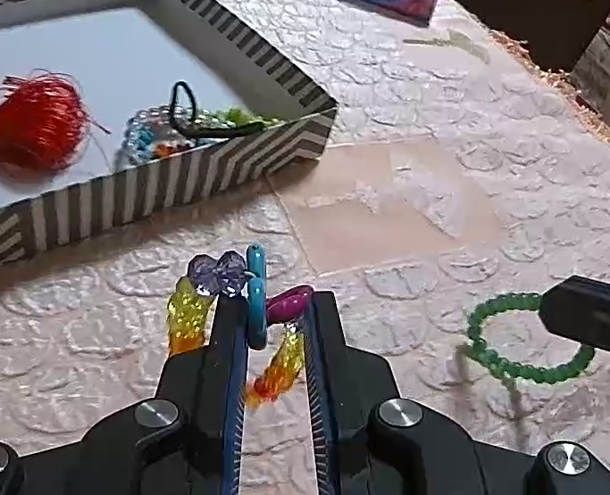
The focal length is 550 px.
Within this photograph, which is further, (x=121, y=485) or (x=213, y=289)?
(x=213, y=289)

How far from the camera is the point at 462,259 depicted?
295 millimetres

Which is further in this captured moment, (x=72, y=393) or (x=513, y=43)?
(x=513, y=43)

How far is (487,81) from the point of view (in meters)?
0.461

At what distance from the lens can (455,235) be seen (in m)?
0.307

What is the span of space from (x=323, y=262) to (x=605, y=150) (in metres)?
0.324

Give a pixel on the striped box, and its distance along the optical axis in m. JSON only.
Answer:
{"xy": [12, 221], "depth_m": 0.199}

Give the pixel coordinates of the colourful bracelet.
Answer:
[256,298]

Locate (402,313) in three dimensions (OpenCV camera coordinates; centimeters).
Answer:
(4.6, 3.2, 25.8)

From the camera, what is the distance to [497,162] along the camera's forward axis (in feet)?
1.228

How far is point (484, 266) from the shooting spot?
11.66 inches

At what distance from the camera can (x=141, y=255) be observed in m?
0.242

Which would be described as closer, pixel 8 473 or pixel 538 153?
pixel 8 473

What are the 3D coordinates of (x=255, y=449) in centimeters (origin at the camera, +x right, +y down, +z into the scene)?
(-1.7, 7.6, 19.6)

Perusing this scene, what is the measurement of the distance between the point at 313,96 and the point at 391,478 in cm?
26.4

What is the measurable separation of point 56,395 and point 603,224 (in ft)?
1.169

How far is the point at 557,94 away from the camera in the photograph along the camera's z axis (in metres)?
0.483

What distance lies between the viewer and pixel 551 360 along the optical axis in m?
0.260

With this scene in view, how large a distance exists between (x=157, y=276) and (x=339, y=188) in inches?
4.73
